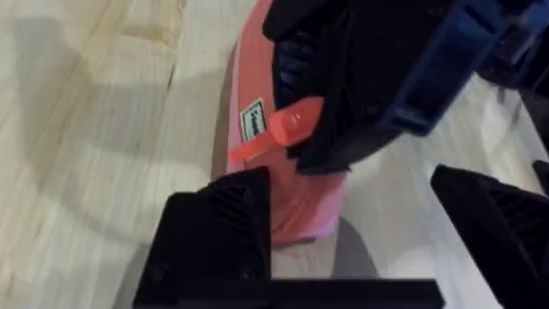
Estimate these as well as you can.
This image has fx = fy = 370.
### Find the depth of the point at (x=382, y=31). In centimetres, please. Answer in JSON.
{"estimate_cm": 12.4}

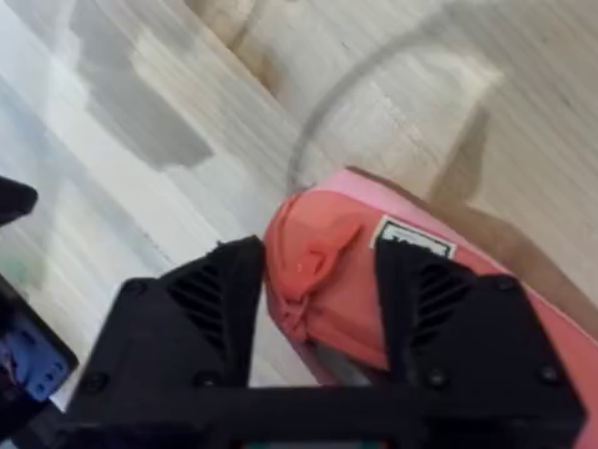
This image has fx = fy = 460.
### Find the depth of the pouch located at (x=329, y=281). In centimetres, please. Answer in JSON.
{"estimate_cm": 20.6}

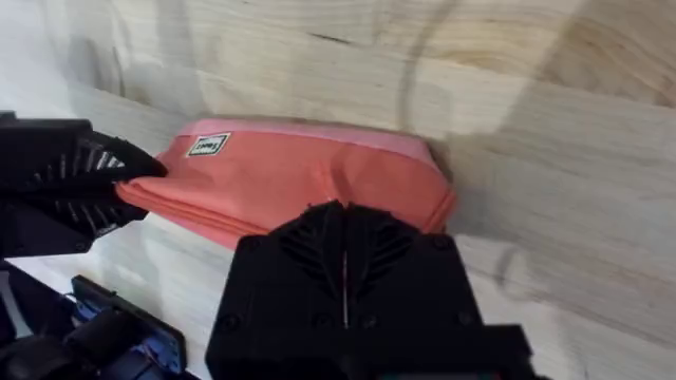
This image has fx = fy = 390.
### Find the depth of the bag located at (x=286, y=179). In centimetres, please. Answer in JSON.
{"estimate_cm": 23.5}

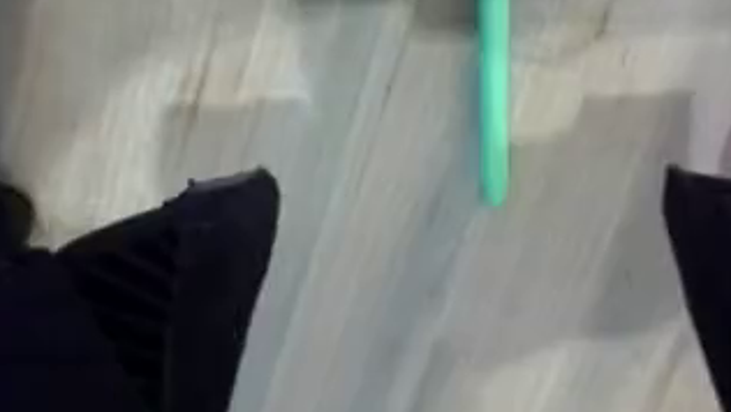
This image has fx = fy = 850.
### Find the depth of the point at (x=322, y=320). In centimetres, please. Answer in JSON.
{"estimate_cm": 32.9}

